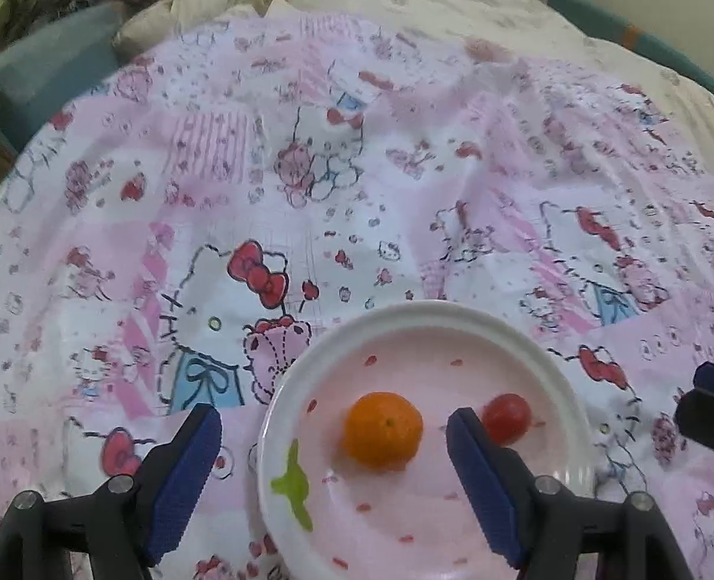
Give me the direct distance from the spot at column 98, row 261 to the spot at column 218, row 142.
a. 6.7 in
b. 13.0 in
a.
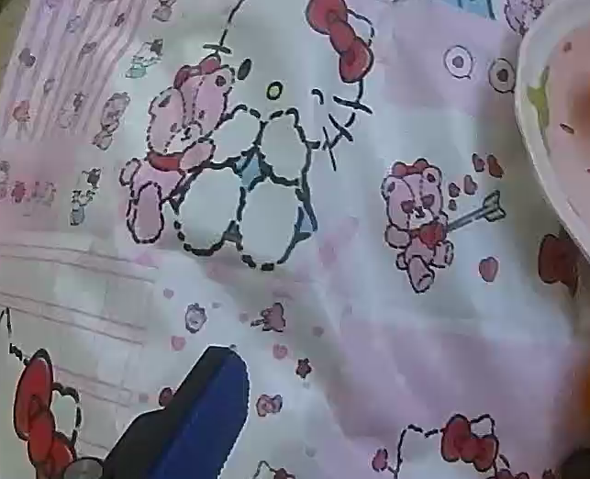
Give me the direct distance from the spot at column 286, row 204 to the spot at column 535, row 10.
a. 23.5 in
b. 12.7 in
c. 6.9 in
c.
